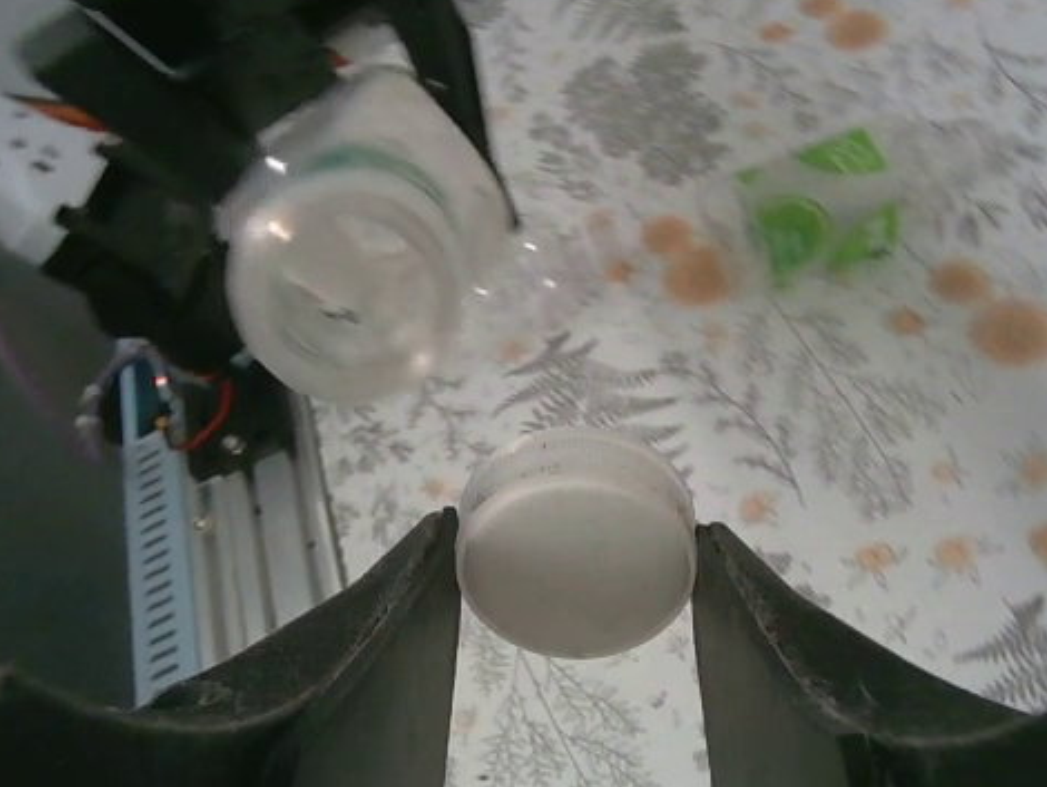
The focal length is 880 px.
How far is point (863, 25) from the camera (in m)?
0.591
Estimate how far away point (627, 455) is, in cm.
13.7
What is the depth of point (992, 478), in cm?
41.7
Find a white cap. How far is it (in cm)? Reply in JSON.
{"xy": [575, 547], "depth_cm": 13.5}
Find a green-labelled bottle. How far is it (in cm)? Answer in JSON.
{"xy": [820, 208], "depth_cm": 45.4}
